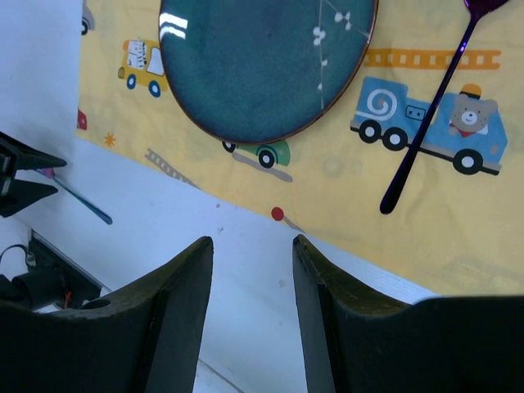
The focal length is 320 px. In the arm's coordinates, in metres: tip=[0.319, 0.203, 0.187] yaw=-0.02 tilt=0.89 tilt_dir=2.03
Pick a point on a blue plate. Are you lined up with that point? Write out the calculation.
Blue plate: at (255, 69)
Going straight down, the gripper lands at: (347, 201)
Offset right in the picture ~ -0.083 m
Offset up in the picture ~ 0.122 m
Picture right, in the arm's axes = (cos(yaw), sin(yaw)) = (cos(-0.02), sin(-0.02)) = (1.000, -0.020)
Picture up, in the arm's axes = (-sin(yaw), cos(yaw)) = (0.020, 1.000)
Move = offset right * picture right + offset up * picture up = -0.083 * (1.000, -0.020) + 0.122 * (0.020, 1.000) = (-0.081, 0.124) m
New position = tip + move = (0.319, 0.203) + (-0.081, 0.124) = (0.238, 0.327) m
Length of the move = sqrt((-0.081)**2 + 0.124**2) = 0.148 m
Lined up (within 0.02 m)? 0.148 >= 0.02, so no
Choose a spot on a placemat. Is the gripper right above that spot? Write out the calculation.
Placemat: at (450, 237)
Going straight down, the gripper lands at: (347, 201)
Offset right in the picture ~ 0.081 m
Offset up in the picture ~ -0.024 m
Picture right, in the arm's axes = (cos(yaw), sin(yaw)) = (cos(-0.02), sin(-0.02)) = (1.000, -0.020)
Picture up, in the arm's axes = (-sin(yaw), cos(yaw)) = (0.020, 1.000)
Move = offset right * picture right + offset up * picture up = 0.081 * (1.000, -0.020) + (-0.024) * (0.020, 1.000) = (0.081, -0.026) m
New position = tip + move = (0.319, 0.203) + (0.081, -0.026) = (0.400, 0.177) m
Length of the move = sqrt(0.081**2 + (-0.026)**2) = 0.085 m
Lined up (within 0.02 m)? 0.085 >= 0.02, so no
